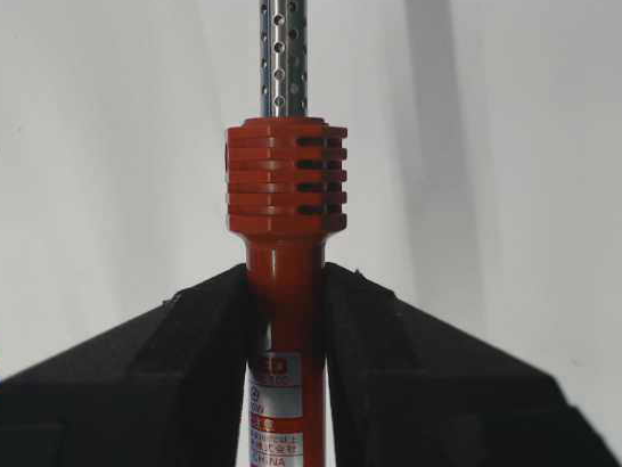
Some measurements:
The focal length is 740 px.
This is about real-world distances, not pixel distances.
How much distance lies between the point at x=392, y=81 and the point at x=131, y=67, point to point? 0.074 m
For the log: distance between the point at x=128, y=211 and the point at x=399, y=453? 0.163 m
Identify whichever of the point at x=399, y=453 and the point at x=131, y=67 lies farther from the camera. the point at x=131, y=67
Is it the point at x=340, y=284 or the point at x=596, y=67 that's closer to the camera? the point at x=340, y=284
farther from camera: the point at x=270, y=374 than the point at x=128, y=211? no
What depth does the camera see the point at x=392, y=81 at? 0.217 m
